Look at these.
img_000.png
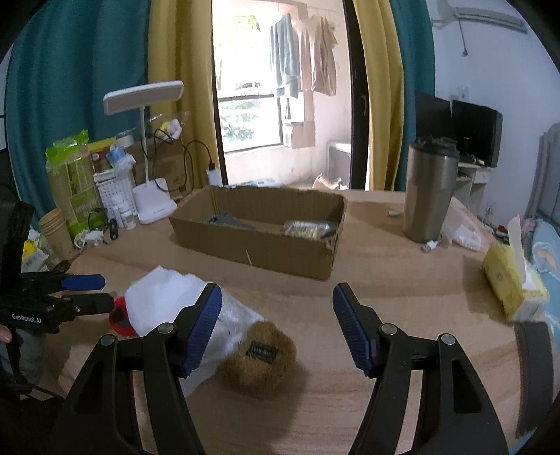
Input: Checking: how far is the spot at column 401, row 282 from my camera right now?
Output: 242mm
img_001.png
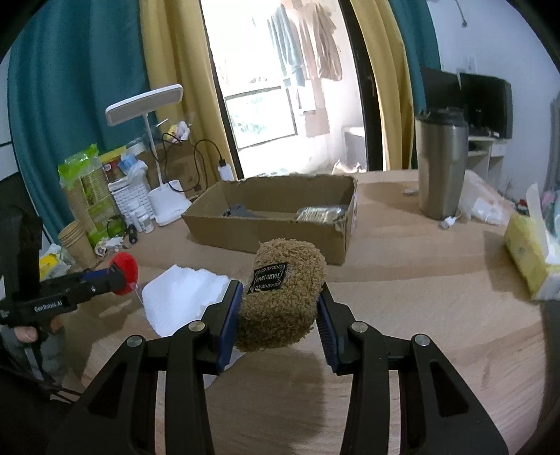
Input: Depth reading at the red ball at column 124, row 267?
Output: 190mm
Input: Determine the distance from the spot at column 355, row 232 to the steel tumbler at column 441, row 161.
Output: 170mm
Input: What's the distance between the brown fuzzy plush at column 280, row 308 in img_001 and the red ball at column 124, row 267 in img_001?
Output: 193mm
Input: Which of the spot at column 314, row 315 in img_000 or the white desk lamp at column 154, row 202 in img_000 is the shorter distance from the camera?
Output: the spot at column 314, row 315 in img_000
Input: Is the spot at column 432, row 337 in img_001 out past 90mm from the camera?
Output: yes
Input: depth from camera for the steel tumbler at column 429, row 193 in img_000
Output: 261mm
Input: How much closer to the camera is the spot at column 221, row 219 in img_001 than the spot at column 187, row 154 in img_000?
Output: 243mm
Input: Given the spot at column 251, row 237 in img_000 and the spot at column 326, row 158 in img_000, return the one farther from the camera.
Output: the spot at column 326, row 158 in img_000
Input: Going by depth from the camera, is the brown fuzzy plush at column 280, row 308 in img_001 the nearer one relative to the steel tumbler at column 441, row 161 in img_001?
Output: yes
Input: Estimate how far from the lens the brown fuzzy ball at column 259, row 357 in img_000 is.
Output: 152mm
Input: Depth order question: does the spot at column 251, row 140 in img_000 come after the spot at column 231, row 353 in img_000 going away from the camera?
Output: yes
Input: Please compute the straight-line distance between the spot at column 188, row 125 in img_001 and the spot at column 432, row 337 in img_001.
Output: 693mm
